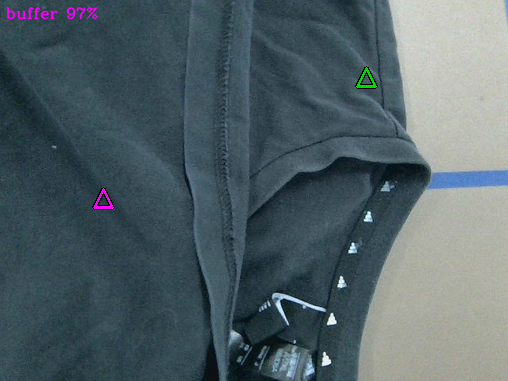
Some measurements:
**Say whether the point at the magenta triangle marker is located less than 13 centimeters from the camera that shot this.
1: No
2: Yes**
1

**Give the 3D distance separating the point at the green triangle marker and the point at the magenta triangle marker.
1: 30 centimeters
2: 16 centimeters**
2

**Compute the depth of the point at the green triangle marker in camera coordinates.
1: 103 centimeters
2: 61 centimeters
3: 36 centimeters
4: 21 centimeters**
4

